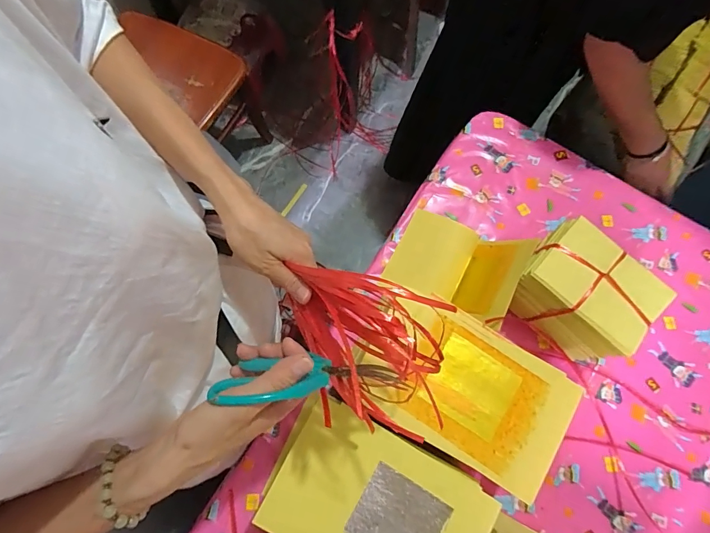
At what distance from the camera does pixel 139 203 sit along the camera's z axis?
0.762ft

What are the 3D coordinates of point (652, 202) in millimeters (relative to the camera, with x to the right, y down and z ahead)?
(517, -112, 680)

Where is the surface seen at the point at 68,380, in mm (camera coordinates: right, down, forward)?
(-150, 59, 205)

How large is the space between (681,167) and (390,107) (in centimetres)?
102.5

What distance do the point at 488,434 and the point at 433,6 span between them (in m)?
1.722

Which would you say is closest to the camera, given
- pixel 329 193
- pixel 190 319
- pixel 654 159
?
pixel 190 319

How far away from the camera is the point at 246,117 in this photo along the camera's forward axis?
4.849 feet

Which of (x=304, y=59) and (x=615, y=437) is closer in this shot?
(x=615, y=437)

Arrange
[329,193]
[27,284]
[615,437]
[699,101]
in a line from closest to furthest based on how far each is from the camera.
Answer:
[27,284] → [615,437] → [699,101] → [329,193]

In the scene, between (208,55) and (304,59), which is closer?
(208,55)

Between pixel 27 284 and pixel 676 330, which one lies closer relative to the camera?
pixel 27 284

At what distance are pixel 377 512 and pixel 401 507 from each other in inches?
1.15

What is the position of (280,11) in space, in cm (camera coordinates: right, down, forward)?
(-29.8, -101.3, 155.9)

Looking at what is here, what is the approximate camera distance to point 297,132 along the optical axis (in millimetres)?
1533

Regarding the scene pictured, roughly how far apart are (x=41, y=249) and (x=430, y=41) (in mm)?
1784

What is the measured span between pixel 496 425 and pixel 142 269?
1.404ft

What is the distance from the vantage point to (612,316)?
0.506 metres

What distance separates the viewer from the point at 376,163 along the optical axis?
4.941 feet

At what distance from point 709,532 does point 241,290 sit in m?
0.739

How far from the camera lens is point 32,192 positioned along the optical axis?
17.7 cm

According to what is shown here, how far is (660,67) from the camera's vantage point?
0.861m

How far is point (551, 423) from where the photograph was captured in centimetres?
48.1

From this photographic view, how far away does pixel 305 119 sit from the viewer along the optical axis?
1534mm
